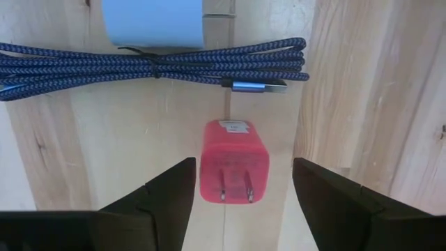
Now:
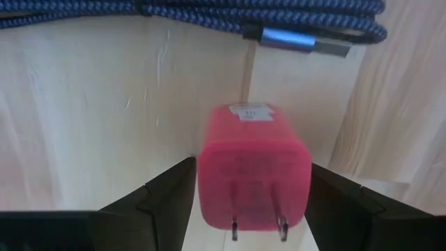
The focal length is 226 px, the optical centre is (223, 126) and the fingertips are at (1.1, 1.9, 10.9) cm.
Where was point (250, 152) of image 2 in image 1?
[231, 154]
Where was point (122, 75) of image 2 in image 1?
[141, 113]
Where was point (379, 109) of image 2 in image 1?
[319, 119]
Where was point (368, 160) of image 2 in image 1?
[319, 153]
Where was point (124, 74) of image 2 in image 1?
[143, 112]
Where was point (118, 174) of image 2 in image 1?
[140, 178]
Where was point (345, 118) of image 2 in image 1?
[298, 127]
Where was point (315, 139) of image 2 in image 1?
[279, 142]
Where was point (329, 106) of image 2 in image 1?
[284, 120]
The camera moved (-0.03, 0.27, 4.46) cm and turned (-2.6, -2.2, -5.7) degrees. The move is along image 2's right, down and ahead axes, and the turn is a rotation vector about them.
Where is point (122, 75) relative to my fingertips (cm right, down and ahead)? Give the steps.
Match in image 1: (141, 113)
Lens distortion: small
Corrected for the turn = (141, 113) rotated by (2.6, 2.2, 5.7) degrees = (153, 95)
Shift in x = 153 - 122 = 31 px
Pixels from centre = 153 - 223 = -70 px
Depth = (focal length * move right - pixels from centre * move ahead) / shift = (226 * (-0.03) - (-70) * 4.46) / 31 = (-6.78 - (-312.2)) / 31 = 305.42 / 31 = 9.9 cm
Right of the camera = (x - centre x) * depth / focal length = (122 - 223) * 9.9 / 226 = -4.4 cm
Down from the camera = (y - centre y) * depth / focal length = (75 - 126) * 9.9 / 226 = -2.2 cm
Offset = (right, down, depth) - fingertips = (-4.4, -2.2, 9.9) - (1.1, 1.9, 10.9) = (-5.5, -4.1, -1.0) cm
Between the fingers? no
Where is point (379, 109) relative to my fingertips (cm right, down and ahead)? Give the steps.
Match in image 1: (319, 119)
Lens distortion: small
Corrected for the turn = (319, 119) rotated by (2.6, 2.2, 5.7) degrees = (330, 119)
Shift in x = 330 - 379 = -49 px
Pixels from centre = 330 - 223 = 107 px
Depth = (focal length * move right - pixels from centre * move ahead) / shift = (226 * (-0.03) - 107 * 4.46) / (-49) = (-6.78 - 477.22) / (-49) = -484 / (-49) = 9.9 cm
Right of the camera = (x - centre x) * depth / focal length = (379 - 223) * 9.9 / 226 = 6.8 cm
Down from the camera = (y - centre y) * depth / focal length = (109 - 126) * 9.9 / 226 = -0.7 cm
Offset = (right, down, depth) - fingertips = (6.8, -0.7, 9.9) - (1.1, 1.9, 10.9) = (5.7, -2.6, -1.0) cm
Between the fingers? no
